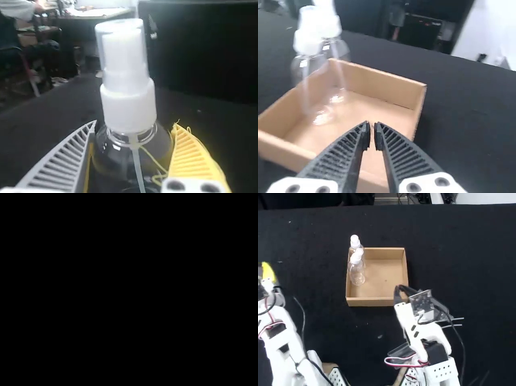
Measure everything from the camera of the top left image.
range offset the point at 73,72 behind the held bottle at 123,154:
227.2 centimeters
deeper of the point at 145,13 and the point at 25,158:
the point at 145,13
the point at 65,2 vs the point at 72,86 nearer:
the point at 72,86
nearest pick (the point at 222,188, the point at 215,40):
the point at 222,188
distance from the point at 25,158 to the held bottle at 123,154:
27.3 centimeters
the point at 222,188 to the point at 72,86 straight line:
49.3 centimeters
